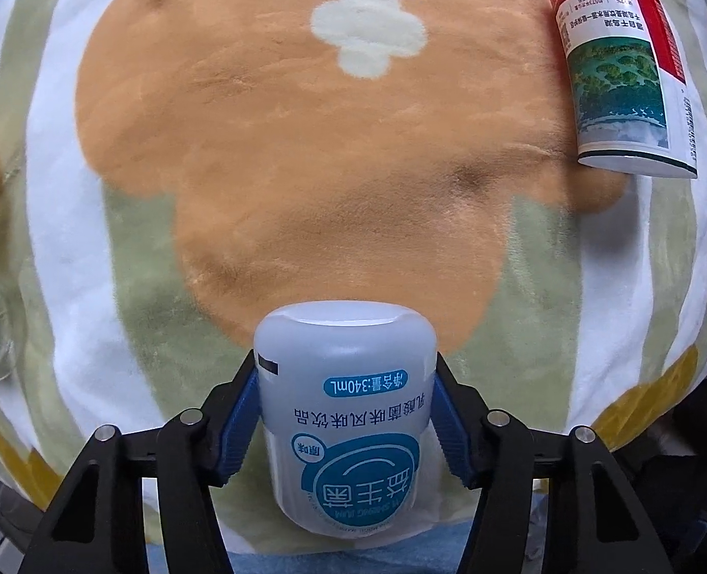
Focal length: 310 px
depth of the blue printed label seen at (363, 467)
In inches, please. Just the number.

3.2

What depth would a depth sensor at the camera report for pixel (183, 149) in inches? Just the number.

3.3

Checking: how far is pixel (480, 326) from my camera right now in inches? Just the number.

4.3

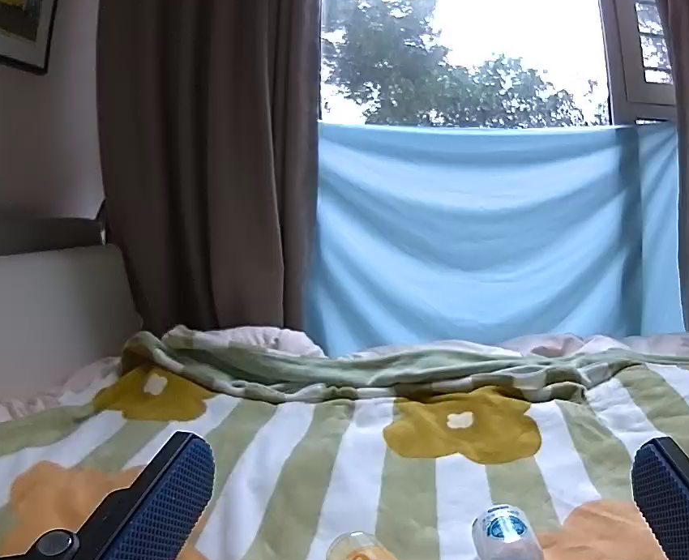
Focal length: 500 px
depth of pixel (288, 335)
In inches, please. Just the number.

40.9

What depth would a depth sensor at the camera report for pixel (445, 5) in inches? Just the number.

49.7

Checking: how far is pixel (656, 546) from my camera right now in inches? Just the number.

16.1

